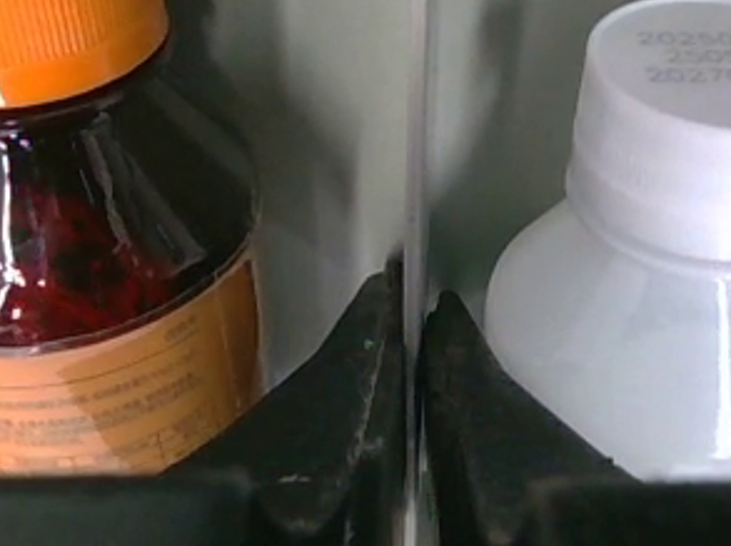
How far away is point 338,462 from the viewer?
0.083 m

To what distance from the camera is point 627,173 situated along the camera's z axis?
0.325 feet

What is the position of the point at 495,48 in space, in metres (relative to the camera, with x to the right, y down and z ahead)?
(0.018, -0.031, 0.133)

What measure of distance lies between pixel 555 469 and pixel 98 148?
6.0cm

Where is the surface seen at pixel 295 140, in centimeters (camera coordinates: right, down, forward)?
(-1.0, -1.9, 14.3)

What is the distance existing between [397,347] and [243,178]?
0.028m

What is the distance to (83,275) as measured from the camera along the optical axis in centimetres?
11.1

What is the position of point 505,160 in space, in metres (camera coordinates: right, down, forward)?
(0.021, -0.017, 0.144)

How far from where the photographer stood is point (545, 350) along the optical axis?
0.369 feet

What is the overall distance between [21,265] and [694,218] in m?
0.072

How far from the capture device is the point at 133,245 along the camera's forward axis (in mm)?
111

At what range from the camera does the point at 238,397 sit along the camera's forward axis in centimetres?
14.1

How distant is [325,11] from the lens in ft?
0.423

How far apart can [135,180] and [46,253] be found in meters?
0.012

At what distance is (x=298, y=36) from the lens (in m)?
0.132

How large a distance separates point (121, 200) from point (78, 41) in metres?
0.018

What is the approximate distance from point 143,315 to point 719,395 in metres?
0.064

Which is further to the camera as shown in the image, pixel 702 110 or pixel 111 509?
pixel 702 110

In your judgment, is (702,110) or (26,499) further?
(702,110)

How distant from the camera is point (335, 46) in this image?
0.132m
